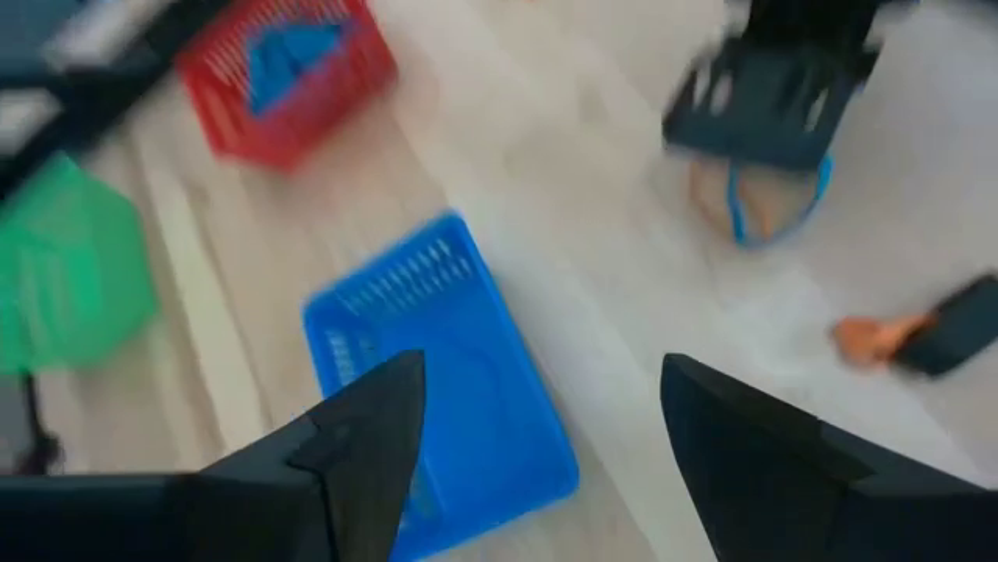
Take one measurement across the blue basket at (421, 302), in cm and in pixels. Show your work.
Actual size ≈ 15.1 cm
Opposite edges: (374, 262), (492, 527)
Apparent size = sqrt((492 - 374)^2 + (527 - 262)^2) = 290 px
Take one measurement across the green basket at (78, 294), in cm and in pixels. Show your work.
Actual size ≈ 16.5 cm
Opposite edges: (78, 169), (78, 366)
Apparent size = 366 - 169 = 197 px
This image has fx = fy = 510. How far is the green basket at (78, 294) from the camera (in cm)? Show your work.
Distance = focal length * actual size / apparent size = 510 * 16.5 / 197 = 42.7 cm
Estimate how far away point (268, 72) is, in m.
0.38
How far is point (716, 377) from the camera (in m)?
0.09
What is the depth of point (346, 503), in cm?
6.4
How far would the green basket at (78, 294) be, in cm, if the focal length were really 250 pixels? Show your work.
Distance = focal length * actual size / apparent size = 250 * 16.5 / 197 = 20.9 cm
